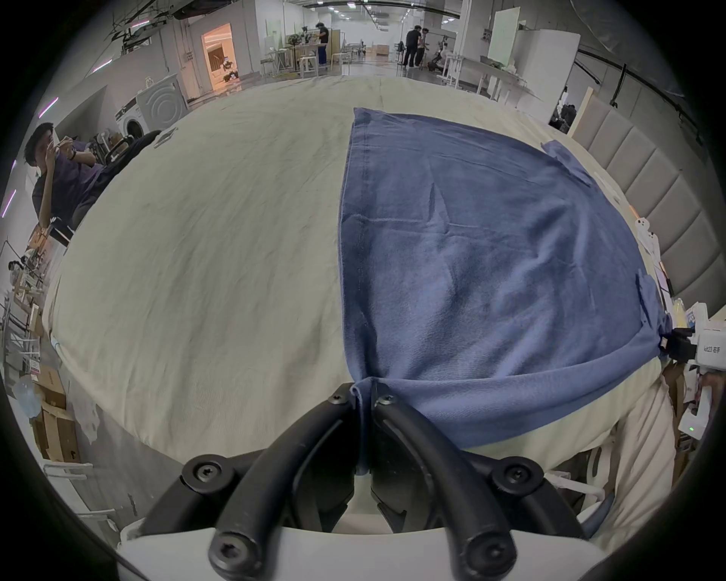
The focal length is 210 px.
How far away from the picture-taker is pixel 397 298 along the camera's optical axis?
14.5cm

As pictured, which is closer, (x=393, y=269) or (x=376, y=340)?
(x=376, y=340)

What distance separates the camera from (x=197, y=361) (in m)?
0.116

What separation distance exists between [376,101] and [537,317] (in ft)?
1.639

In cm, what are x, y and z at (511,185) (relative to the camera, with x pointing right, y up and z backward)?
(19.8, 14.2, -22.1)

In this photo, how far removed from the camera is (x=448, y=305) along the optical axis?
13.8 centimetres

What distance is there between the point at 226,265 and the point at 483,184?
28.1 centimetres

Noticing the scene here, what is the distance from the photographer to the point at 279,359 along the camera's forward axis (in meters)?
0.123

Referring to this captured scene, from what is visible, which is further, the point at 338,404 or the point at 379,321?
the point at 379,321

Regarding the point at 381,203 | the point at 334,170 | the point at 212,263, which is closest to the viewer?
the point at 212,263

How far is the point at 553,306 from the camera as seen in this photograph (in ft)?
0.454

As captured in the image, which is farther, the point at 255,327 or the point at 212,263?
the point at 212,263

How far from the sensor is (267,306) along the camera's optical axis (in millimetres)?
137

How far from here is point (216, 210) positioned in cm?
18.0

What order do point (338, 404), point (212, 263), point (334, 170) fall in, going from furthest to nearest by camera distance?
1. point (334, 170)
2. point (212, 263)
3. point (338, 404)

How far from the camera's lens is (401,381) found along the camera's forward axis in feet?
0.384

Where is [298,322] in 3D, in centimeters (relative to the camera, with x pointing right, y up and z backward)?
(-4.1, -2.0, -13.3)

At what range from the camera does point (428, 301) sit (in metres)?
0.141

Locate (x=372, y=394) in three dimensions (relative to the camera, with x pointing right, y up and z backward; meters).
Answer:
(0.004, -0.048, -0.093)

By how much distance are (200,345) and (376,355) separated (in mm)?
123

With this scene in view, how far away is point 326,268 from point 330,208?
62mm

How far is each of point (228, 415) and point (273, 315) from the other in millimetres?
74

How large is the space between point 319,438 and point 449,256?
0.148 meters
